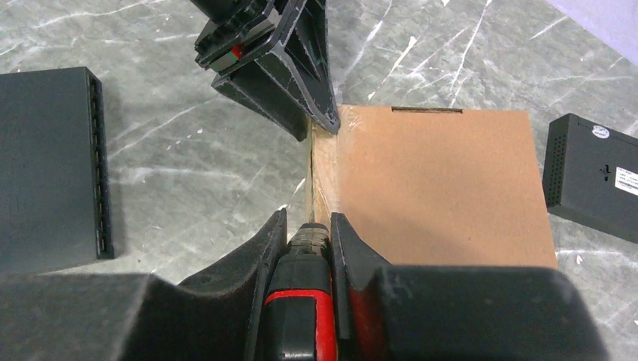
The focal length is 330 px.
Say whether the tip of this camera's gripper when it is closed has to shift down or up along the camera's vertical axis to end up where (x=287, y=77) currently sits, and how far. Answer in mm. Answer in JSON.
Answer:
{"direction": "up", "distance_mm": 80}

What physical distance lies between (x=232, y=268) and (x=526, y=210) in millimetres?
240

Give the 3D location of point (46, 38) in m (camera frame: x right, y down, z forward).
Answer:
(-0.252, -0.127, 0.292)

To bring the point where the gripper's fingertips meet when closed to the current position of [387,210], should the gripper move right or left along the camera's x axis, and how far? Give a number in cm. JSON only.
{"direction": "right", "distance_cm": 5.0}

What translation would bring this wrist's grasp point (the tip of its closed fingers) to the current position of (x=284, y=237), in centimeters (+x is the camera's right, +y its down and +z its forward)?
(-1.0, 0.4, -2.2)

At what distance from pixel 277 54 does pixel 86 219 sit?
18.9 cm

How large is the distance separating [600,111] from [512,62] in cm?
11.3

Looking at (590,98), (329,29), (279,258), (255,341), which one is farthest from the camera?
(590,98)

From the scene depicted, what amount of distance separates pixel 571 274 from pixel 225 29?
0.365m

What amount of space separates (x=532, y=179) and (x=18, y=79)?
412 mm

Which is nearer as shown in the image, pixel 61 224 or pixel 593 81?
pixel 61 224

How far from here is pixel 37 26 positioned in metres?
0.293

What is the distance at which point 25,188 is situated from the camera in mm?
238

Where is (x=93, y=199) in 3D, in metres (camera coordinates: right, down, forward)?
(-0.174, 0.015, 0.243)

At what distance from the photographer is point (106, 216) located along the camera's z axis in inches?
10.08

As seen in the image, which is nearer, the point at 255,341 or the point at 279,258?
the point at 255,341

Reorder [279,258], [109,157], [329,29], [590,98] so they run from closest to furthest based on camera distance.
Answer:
[279,258]
[109,157]
[329,29]
[590,98]

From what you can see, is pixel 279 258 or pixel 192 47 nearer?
pixel 279 258

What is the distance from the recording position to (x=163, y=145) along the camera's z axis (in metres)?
0.284

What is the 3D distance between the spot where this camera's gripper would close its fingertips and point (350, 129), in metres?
0.114

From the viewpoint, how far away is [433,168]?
24.5 cm

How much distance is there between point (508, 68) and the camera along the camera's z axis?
35.6 cm

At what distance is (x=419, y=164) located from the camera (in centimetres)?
24.5

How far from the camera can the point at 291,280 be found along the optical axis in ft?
0.283

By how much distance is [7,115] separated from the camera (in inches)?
9.77

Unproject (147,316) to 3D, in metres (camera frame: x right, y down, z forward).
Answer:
(-0.021, 0.016, 0.038)

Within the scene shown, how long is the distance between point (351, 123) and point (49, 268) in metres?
0.241
